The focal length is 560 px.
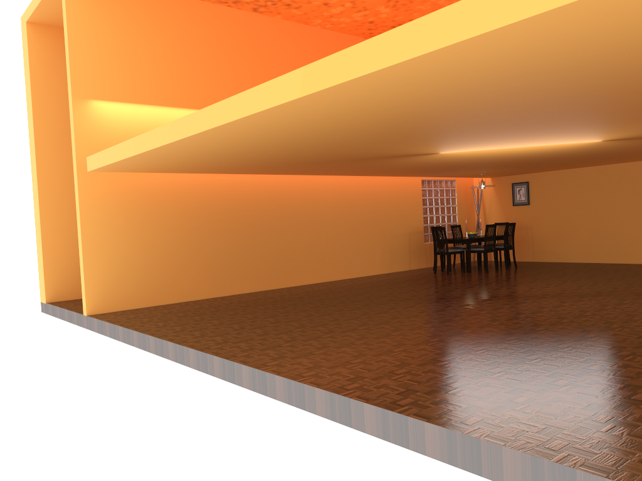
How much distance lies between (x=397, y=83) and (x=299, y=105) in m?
0.70

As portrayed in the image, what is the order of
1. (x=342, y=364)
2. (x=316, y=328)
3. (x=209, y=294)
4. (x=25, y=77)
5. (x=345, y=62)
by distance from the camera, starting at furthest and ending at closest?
(x=25, y=77), (x=209, y=294), (x=316, y=328), (x=342, y=364), (x=345, y=62)

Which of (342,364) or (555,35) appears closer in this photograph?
(555,35)

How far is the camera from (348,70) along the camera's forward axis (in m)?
2.91

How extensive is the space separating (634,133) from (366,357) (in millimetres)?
3876

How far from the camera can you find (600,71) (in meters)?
3.03

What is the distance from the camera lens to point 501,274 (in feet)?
29.0

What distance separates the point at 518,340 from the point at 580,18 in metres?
2.68

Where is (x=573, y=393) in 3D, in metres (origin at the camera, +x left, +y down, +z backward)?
(-1.34, 0.81, -2.95)

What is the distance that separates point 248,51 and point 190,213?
2.63 metres

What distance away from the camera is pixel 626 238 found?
31.1 feet

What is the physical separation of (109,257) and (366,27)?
556 centimetres

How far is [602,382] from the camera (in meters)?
3.09

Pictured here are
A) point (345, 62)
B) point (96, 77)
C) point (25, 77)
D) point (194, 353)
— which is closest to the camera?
point (345, 62)

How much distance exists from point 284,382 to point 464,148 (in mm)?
3738

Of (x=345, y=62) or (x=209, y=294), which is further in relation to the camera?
(x=209, y=294)

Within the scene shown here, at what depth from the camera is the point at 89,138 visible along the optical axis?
22.5 ft

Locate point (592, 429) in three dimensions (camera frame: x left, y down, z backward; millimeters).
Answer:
(-1195, 834, -2445)

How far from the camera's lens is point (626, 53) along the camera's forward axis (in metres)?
2.69

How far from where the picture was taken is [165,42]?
294 inches

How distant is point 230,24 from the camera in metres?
8.11

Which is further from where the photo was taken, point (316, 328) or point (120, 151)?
point (120, 151)

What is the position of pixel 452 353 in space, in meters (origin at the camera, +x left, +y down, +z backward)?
(-0.93, 0.80, -3.94)
